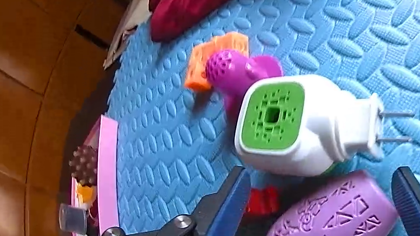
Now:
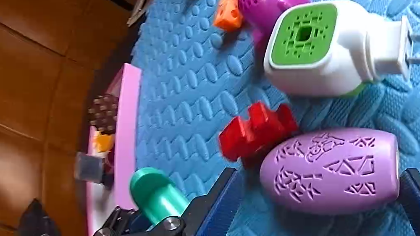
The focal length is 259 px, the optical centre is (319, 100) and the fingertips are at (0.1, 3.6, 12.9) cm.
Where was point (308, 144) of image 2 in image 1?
[296, 217]
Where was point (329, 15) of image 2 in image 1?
[296, 96]
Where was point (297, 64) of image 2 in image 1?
[267, 150]
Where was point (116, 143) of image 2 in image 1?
[98, 199]
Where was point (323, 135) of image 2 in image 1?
[304, 202]
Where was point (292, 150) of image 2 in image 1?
[284, 230]
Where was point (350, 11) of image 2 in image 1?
[318, 90]
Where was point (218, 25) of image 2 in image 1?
[189, 86]
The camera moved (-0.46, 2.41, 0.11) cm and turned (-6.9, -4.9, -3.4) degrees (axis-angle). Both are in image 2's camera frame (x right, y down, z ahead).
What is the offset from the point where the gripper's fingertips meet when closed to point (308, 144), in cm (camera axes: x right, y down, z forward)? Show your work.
In image 1: (296, 217)
Lens distortion: too large to triangulate
Depth ≈ 12.2 cm
Right of the camera = (x - centre x) * depth / focal length = (308 - 319) * 12.2 / 259 = -0.5 cm
Down from the camera = (y - centre y) * depth / focal length = (144 - 100) * 12.2 / 259 = 2.1 cm
From the fingertips = (right, down, depth) - fingertips = (-0.5, 2.1, 12.2) - (0.1, 3.6, 12.9) = (-0.6, -1.5, -0.7) cm
Between the fingers? maybe
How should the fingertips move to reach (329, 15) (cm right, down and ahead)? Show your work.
In image 1: (296, 96)
Lens distortion: small
With the camera's turn undone = (296, 96) rotated by (6.9, 4.9, 3.4) degrees = (319, 64)
Shift in y = 64 - 15 = 49 px
Pixels from centre = 64 - 100 = -36 px
Depth = (focal length * move down - pixels from centre * move ahead) / shift = (259 * 2.41 - (-36) * 0.11) / 49 = (624.19 - (-3.96)) / 49 = 628.15 / 49 = 12.8 cm
Right of the camera ≈ 0.5 cm
Down from the camera ≈ -4.4 cm
From the fingertips = (right, down, depth) - fingertips = (0.5, -4.4, 12.8) - (0.1, 3.6, 12.9) = (0.4, -8.0, -0.1) cm
Between the fingers? no
